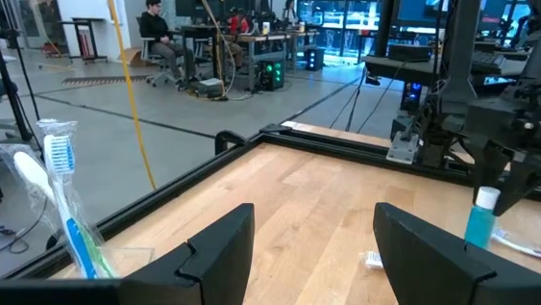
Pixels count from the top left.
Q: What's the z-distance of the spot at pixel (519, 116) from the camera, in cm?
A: about 29.3 centimeters
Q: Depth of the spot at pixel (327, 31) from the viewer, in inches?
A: about 210.2 inches
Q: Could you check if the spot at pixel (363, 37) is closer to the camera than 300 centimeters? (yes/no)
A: no
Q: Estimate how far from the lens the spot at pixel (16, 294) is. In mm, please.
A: about 37 millimeters
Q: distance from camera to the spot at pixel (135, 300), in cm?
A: about 3.9 centimeters
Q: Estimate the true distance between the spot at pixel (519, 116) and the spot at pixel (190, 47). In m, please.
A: about 4.680 meters
